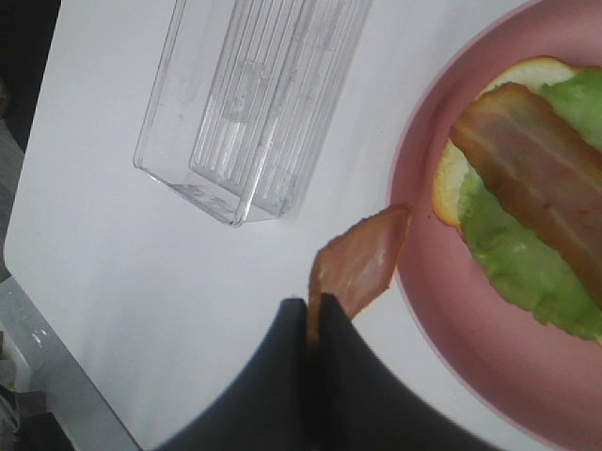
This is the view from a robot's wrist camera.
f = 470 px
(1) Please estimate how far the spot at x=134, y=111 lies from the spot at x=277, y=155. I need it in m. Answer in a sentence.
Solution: The estimated distance from the spot at x=277, y=155 to the spot at x=134, y=111 is 0.211 m.
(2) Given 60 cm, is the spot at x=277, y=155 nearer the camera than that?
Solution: Yes.
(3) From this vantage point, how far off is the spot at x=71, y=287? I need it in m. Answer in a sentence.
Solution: The distance between the lens and the spot at x=71, y=287 is 0.533 m.
